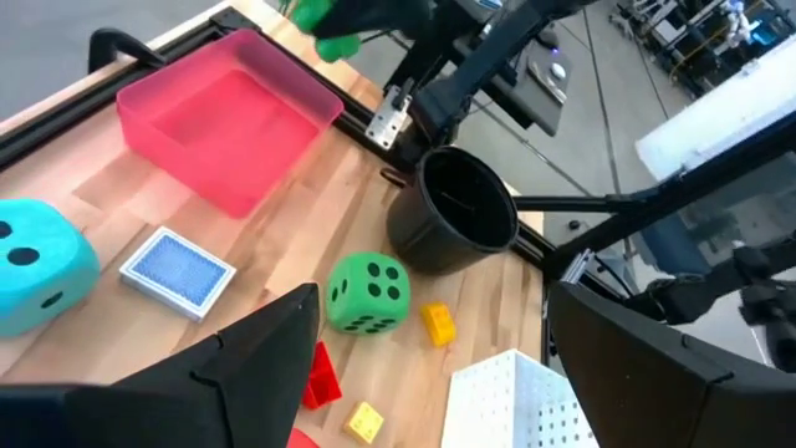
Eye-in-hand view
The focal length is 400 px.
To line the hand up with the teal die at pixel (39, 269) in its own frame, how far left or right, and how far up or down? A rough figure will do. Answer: Left: 29 cm / down: 8 cm
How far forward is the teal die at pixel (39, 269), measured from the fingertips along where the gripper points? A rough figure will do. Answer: ~18 cm
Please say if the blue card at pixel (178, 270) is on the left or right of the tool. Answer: Left
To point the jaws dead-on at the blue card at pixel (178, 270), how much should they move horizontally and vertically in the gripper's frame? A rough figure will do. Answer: Left: 24 cm / down: 13 cm
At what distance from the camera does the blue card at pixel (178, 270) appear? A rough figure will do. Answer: ~42 cm
